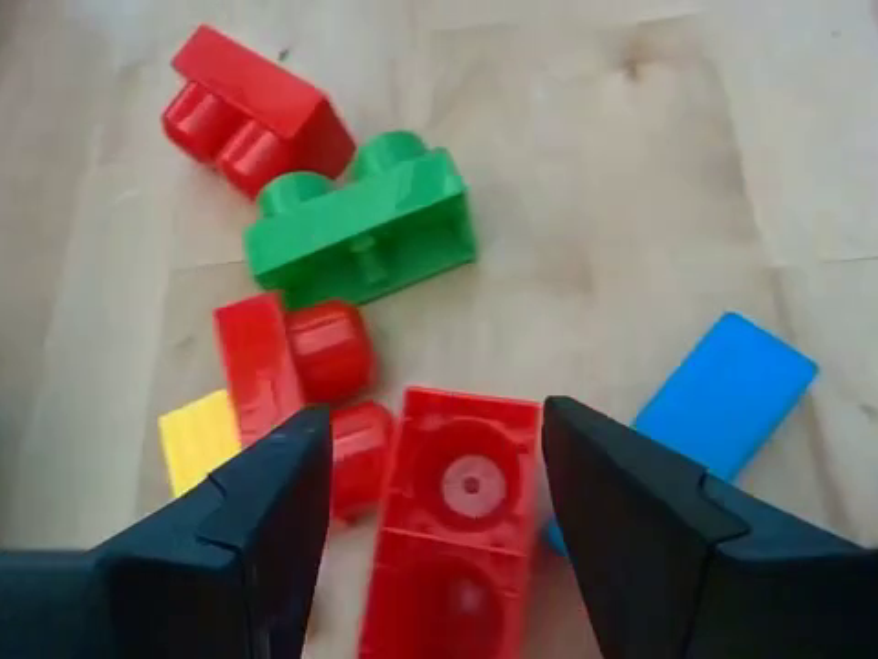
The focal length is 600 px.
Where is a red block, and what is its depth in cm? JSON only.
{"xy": [253, 121], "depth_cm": 18.8}
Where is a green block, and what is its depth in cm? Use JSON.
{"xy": [342, 244], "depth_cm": 16.4}
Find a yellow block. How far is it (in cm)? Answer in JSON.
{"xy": [200, 431], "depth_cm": 16.9}
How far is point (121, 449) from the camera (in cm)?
18.9
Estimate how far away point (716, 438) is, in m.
0.14
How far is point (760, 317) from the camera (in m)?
0.16
